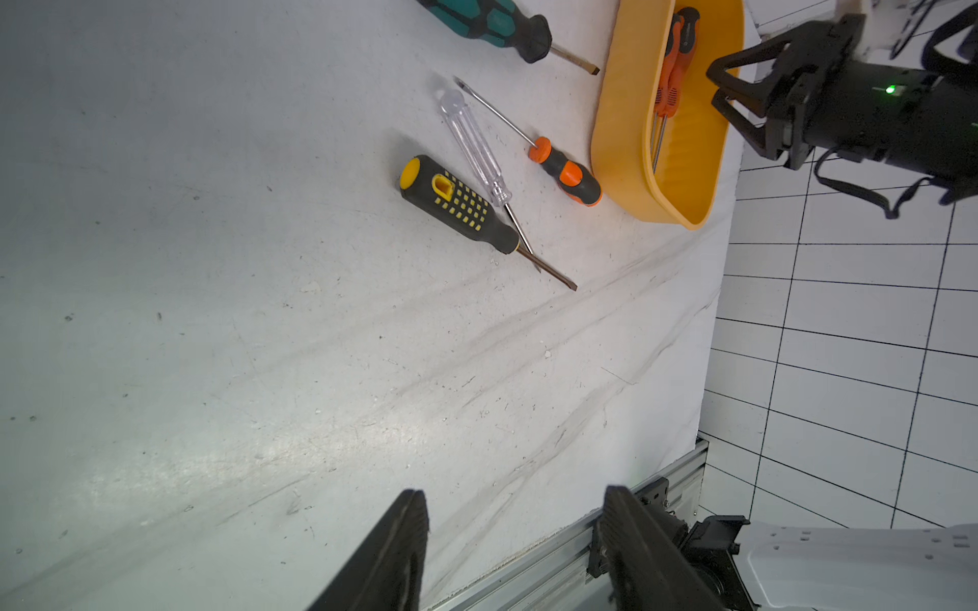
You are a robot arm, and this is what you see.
Operator: If the black-and-yellow screwdriver located at [433, 187] should be pushed away from the orange screwdriver located at [677, 92], do the fingers go on its left or right side in the camera image?
Robot: right
Operator: Viewed upside down, would the black-and-yellow screwdriver located at [433, 187] look lower in the photo than the green-and-black screwdriver located at [490, 20]?
Robot: no
Operator: A speaker who always confuses left and right asks for 'the left one' of the green-and-black screwdriver located at [490, 20] and the orange screwdriver located at [677, 92] in this picture. Which do they actually want, the green-and-black screwdriver located at [490, 20] or the orange screwdriver located at [677, 92]?
Robot: the orange screwdriver
Operator: Suppose the lens is sharp at the distance of the orange screwdriver located at [677, 92]. Is the green-and-black screwdriver located at [490, 20] blurry from being in front of the focus or behind the focus?
Robot: in front of the focus
